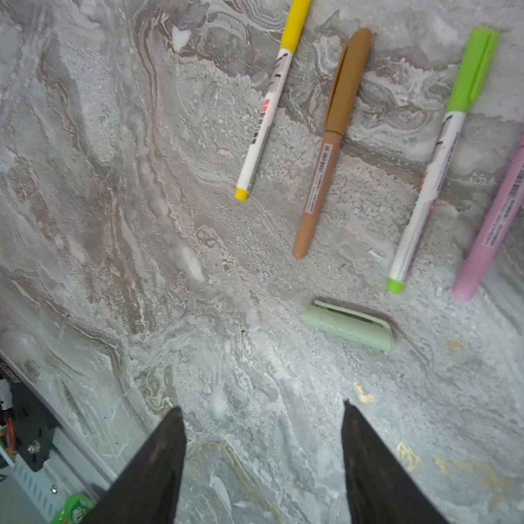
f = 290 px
Distance of the yellow cap near (294, 33) from the gripper fingertips? -> 218 millimetres
How much farther forward along the tool axis is the pale green pen cap near (361, 328) than the fingertips? -> 84 millimetres
How far do the fingertips need to slide left or right to match up with the pale green pen cap near (361, 328)? -> right: 65 millimetres
